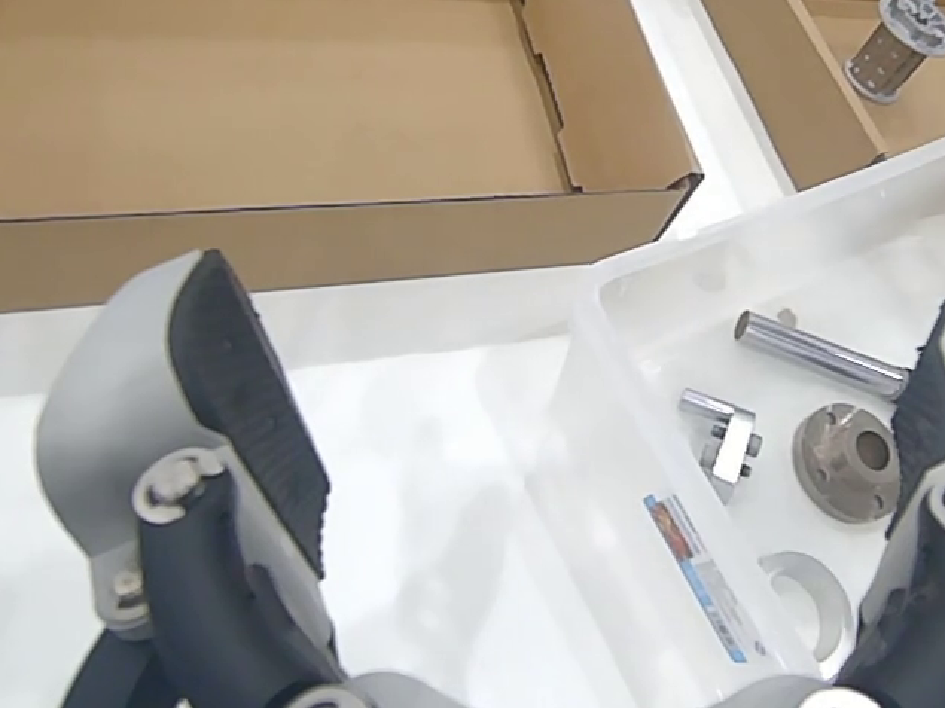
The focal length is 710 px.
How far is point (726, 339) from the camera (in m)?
0.369
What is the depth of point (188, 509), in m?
0.080
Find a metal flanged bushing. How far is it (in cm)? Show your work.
Pixel: (846, 448)
Edge pixels: (846, 403), (846, 521)
Apparent size = 521 - 403 = 118 px
Real size: about 5.3 cm
Depth = focal length * real size / apparent size = 710 * 5.3 / 118 = 31.9 cm
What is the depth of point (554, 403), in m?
0.309
